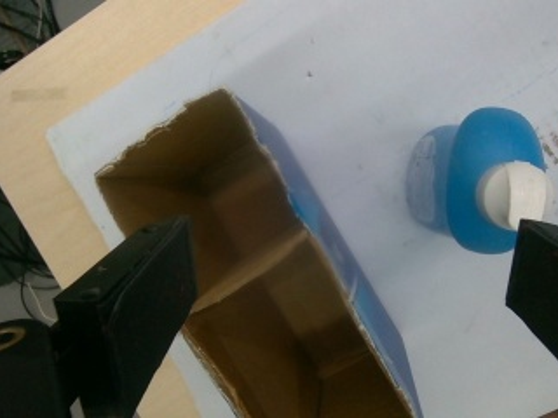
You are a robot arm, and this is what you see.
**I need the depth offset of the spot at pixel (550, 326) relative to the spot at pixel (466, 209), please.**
-10.8 cm.

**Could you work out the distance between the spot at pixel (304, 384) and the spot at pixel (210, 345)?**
13.6 cm.

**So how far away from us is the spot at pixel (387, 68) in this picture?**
34.9 cm.

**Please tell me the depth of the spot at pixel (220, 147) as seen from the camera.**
32.5 cm.

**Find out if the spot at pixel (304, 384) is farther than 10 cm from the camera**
Yes.

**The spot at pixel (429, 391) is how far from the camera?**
37.3 cm.

